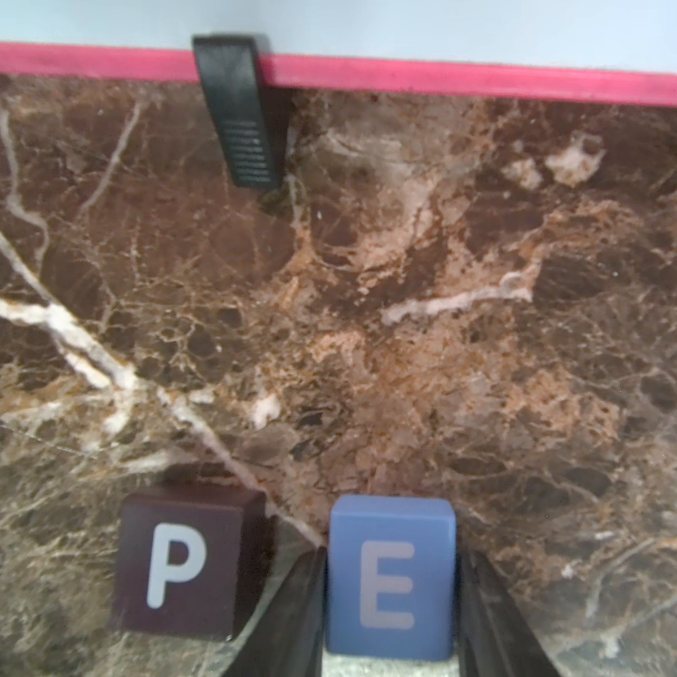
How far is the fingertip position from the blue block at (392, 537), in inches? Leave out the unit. 0.5
